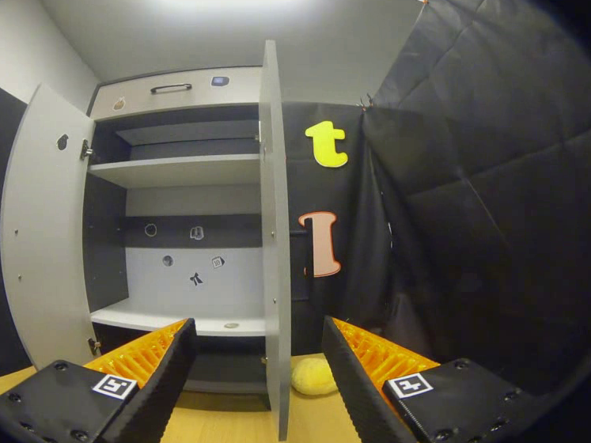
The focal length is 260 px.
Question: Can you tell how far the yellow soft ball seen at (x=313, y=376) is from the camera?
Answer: The z-distance from the camera to the yellow soft ball seen at (x=313, y=376) is 12.6 centimetres.

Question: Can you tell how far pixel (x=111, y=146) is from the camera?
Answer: The z-distance from the camera to pixel (x=111, y=146) is 11.0 centimetres.

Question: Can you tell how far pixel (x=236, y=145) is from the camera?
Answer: The z-distance from the camera to pixel (x=236, y=145) is 14.7 centimetres.

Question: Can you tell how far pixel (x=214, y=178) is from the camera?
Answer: The z-distance from the camera to pixel (x=214, y=178) is 12.9 centimetres.

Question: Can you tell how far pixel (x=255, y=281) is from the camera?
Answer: The z-distance from the camera to pixel (x=255, y=281) is 14.7 centimetres.

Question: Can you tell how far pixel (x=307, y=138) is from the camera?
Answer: The z-distance from the camera to pixel (x=307, y=138) is 22.4 centimetres.

